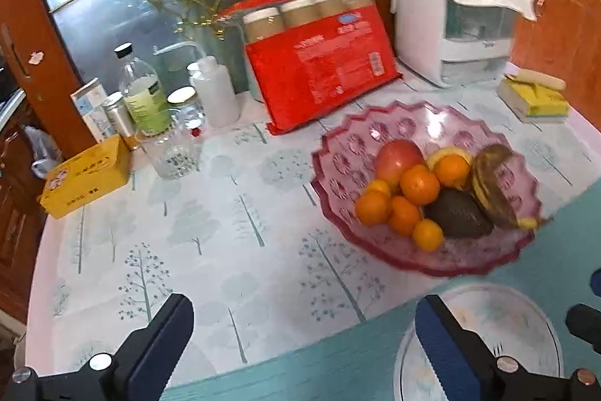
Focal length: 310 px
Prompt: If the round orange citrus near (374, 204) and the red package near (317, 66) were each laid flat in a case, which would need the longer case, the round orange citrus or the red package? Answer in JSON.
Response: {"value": "the red package"}

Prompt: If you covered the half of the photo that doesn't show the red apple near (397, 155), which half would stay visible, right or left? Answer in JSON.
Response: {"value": "right"}

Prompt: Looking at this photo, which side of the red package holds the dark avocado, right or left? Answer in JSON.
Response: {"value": "right"}

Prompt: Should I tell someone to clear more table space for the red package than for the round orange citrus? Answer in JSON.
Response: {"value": "yes"}

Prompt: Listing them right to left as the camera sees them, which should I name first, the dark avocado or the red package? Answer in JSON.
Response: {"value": "the dark avocado"}

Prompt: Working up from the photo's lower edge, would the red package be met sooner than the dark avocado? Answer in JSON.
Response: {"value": "no"}

